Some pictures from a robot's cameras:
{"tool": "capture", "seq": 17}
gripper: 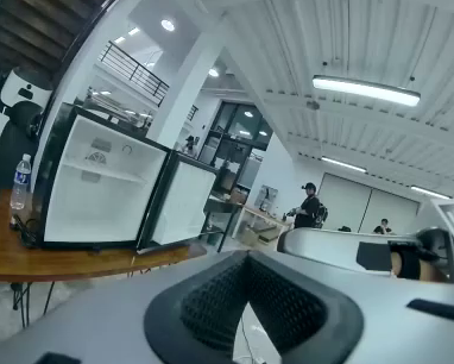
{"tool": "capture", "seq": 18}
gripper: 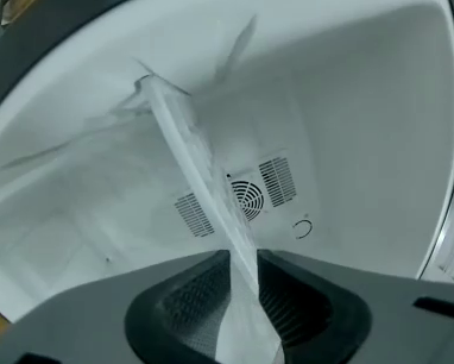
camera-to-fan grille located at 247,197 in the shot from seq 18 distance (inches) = 11.7
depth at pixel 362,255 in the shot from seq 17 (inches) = 3.8
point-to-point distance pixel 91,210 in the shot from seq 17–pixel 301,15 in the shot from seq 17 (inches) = 84.4
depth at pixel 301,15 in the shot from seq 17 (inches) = 45.5
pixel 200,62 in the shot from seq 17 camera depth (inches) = 62.9
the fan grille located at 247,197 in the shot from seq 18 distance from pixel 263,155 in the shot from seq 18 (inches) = 2.9
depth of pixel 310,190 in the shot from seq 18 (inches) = 12.0
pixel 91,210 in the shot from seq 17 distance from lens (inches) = 29.3
